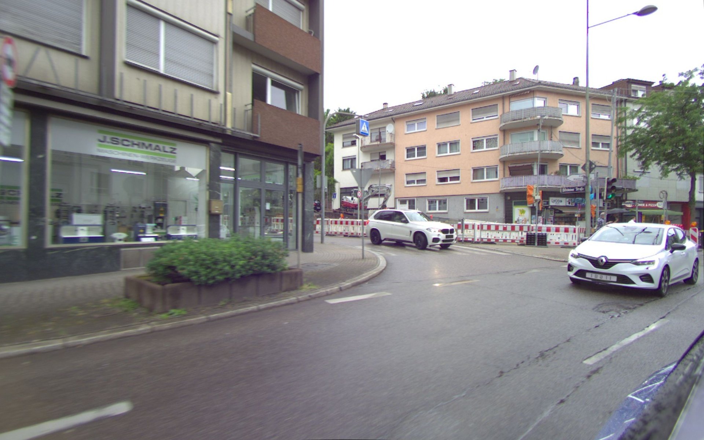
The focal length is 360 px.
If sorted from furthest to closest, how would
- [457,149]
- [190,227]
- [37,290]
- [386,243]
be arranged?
1. [457,149]
2. [386,243]
3. [190,227]
4. [37,290]

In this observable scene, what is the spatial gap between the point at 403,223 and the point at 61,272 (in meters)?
12.6

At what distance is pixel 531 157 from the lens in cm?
3148

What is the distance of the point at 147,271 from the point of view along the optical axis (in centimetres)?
573

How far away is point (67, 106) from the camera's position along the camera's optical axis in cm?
752

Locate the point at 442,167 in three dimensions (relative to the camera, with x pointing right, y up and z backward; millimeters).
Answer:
(9553, 4683, -36477)

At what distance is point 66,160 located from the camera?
37.5ft

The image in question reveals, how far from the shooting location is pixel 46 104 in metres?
7.24

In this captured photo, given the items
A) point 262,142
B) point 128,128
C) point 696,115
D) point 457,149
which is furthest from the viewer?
point 457,149

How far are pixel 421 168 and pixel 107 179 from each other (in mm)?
29352

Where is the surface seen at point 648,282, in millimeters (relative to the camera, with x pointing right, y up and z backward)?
(5893, -1265, -7119)

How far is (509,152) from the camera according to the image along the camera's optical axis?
31.2 meters

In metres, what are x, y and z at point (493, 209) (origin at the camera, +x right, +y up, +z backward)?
(13.43, 0.54, -33.46)

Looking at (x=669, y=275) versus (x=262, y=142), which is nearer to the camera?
(x=669, y=275)

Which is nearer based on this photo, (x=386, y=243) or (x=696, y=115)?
(x=386, y=243)

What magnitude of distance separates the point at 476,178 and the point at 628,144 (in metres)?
11.6

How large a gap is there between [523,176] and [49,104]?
31.3m

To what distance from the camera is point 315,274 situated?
27.7 feet

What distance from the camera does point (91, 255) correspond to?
8.13 m

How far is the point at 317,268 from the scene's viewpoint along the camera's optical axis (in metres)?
9.39

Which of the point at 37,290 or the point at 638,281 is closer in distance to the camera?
the point at 37,290

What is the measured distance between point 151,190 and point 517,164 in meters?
28.1

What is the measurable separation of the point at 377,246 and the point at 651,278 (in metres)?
10.5
